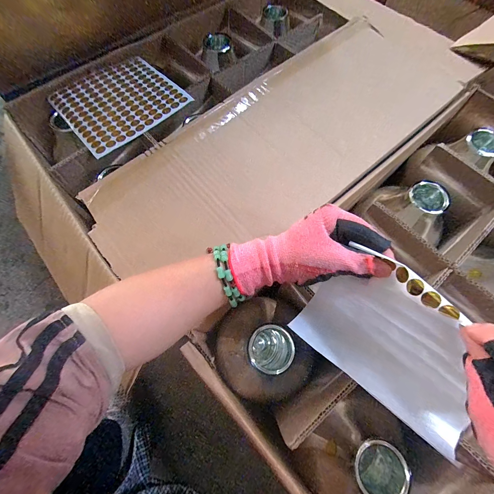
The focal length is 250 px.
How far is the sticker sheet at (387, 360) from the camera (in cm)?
21.2
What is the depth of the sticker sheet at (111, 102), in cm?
39.2
